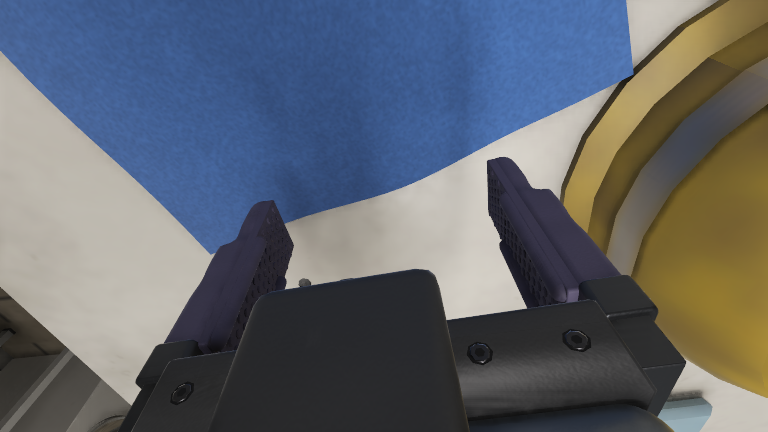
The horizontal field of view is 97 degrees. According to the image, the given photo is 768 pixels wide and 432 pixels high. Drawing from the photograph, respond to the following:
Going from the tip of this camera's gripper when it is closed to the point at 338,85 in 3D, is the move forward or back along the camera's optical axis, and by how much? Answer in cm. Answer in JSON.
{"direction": "forward", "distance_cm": 3.3}

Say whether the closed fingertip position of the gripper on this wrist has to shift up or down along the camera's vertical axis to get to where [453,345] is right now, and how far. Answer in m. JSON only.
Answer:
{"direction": "down", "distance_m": 0.030}

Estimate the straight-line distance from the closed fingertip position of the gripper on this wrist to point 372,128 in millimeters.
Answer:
67

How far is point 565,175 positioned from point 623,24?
0.297 ft

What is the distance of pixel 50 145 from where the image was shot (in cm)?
21.2

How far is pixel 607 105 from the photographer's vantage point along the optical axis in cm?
20.2

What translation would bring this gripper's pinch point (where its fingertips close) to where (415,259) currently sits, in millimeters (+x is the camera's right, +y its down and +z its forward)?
(26, 39, 115)

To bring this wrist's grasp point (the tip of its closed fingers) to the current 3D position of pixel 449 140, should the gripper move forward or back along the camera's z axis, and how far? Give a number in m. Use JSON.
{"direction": "forward", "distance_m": 0.052}

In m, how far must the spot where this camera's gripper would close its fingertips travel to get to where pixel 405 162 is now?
0.068

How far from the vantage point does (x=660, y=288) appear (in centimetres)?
19.6

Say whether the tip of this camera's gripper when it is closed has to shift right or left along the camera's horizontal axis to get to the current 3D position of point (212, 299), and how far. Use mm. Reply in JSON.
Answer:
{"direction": "left", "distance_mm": 53}

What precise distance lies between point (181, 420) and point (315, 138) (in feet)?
0.547

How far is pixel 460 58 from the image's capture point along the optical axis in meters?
0.184

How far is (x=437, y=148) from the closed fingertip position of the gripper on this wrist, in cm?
7.5

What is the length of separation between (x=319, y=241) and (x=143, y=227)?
0.417ft

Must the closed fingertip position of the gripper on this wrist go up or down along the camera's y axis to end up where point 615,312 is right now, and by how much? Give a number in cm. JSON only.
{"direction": "down", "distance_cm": 2.6}

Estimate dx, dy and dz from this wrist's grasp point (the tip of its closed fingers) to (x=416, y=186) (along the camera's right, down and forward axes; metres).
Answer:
(0.023, -0.015, 0.076)

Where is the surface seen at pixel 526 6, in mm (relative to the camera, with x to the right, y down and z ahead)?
(71, -105, 171)

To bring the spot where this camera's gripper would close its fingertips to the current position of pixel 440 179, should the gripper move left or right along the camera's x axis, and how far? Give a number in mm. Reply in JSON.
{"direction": "right", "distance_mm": 39}

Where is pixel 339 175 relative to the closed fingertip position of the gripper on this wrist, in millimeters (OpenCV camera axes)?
(-29, -22, 64)
